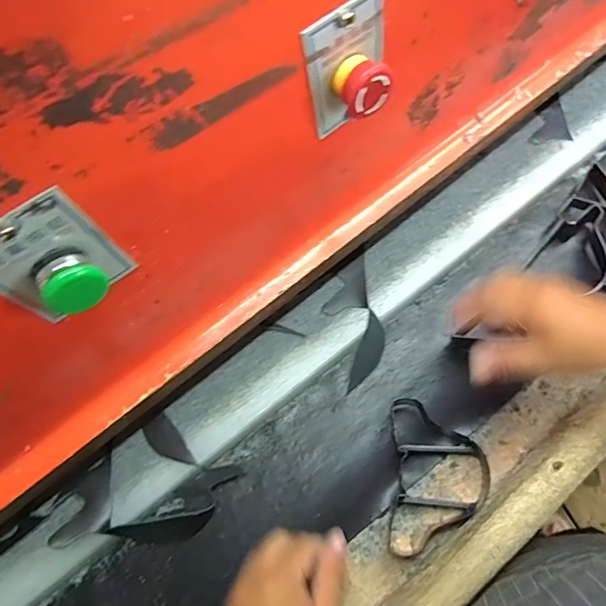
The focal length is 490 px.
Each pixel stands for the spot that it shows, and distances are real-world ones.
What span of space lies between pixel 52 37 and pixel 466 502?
439mm

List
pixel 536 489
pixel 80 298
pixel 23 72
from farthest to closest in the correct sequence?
pixel 536 489
pixel 80 298
pixel 23 72

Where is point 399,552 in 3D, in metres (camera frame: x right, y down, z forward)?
(0.087, 0.222, 0.428)

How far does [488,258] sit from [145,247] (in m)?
0.372

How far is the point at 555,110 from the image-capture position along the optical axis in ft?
1.805

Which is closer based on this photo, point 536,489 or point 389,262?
point 536,489

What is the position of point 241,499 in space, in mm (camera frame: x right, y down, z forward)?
(-55, 187, 479)

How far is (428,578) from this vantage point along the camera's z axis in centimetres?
39.4

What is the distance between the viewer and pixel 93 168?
0.880 feet

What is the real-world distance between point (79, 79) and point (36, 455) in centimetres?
31.6

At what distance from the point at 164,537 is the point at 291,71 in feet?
1.366

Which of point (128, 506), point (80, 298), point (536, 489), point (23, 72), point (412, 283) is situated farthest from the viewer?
point (412, 283)

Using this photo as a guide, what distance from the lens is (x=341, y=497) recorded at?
46.1cm

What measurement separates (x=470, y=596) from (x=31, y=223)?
1.301ft

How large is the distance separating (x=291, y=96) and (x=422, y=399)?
0.317 meters

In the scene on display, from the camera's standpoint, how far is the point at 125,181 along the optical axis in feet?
0.942

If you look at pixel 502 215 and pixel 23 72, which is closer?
pixel 23 72

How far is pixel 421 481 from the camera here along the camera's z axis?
449 millimetres

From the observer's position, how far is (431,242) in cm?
51.4

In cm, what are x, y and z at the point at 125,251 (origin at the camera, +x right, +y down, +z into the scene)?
(-10.9, -3.2, 32.7)

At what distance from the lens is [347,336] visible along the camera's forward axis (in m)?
0.493

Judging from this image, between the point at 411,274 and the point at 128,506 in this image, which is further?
the point at 411,274

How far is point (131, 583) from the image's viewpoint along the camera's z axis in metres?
0.465
